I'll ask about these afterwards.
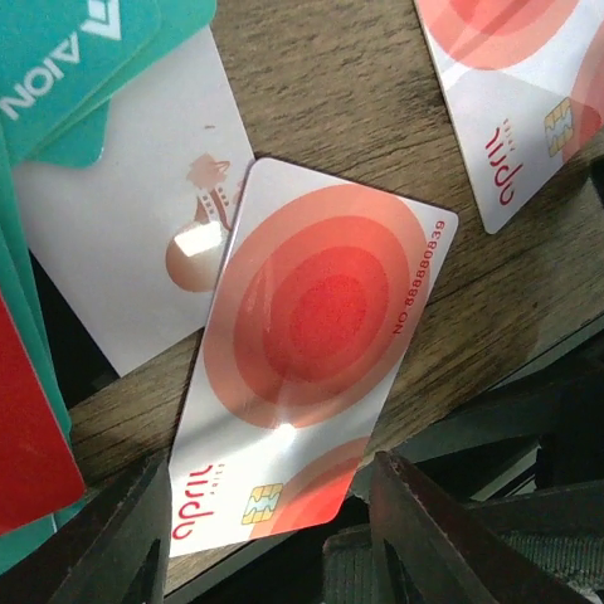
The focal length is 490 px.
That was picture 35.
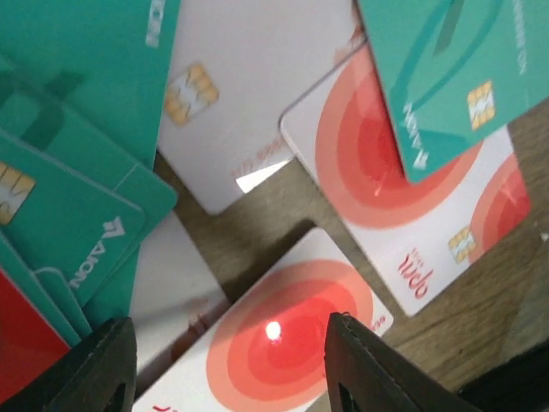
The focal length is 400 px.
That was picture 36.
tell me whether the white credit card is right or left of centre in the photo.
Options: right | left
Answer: left
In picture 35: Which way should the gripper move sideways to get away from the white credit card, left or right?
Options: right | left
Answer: left
